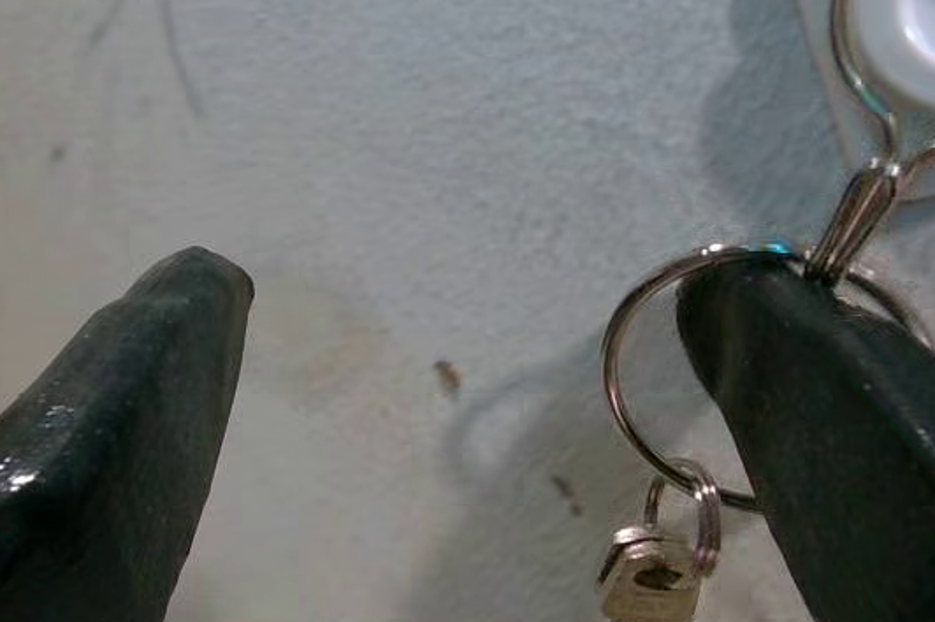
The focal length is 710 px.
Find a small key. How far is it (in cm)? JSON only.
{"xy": [644, 594], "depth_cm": 12.0}
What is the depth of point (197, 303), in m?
0.083
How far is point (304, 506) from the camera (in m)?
0.209
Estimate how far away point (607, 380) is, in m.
0.129
